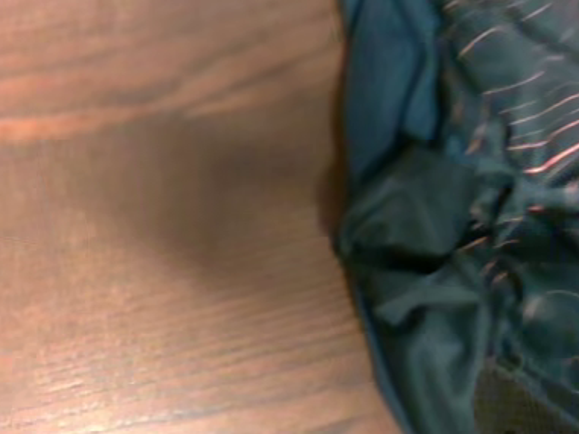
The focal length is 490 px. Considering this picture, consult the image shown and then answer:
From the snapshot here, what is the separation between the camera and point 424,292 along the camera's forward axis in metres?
0.24

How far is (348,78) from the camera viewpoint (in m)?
0.29

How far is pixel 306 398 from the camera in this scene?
0.25m

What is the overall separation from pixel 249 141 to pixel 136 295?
0.11 meters

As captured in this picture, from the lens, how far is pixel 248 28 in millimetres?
306

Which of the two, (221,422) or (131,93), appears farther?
(131,93)

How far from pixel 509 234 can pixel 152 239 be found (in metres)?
0.18

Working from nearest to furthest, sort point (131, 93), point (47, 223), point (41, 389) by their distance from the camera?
point (41, 389) → point (47, 223) → point (131, 93)

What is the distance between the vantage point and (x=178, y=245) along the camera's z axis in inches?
10.36

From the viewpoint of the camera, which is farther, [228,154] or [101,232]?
[228,154]

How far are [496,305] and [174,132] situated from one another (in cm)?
18.8

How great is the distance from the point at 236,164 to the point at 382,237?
0.298 feet

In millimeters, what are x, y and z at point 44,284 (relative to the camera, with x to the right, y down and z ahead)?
(-129, 36, 246)

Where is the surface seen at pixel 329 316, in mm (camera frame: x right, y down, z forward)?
(20, 53, 267)

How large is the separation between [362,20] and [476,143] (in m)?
0.10

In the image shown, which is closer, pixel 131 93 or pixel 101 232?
pixel 101 232

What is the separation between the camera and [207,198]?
0.27m

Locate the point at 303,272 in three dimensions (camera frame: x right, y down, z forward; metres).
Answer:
(0.006, 0.030, 0.271)

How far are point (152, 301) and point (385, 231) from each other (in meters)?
0.12

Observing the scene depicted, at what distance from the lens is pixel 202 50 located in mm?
296

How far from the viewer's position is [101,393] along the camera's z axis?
9.34 inches

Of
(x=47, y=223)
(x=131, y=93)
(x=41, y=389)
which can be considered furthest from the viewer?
(x=131, y=93)

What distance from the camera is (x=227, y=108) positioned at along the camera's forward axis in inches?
11.38
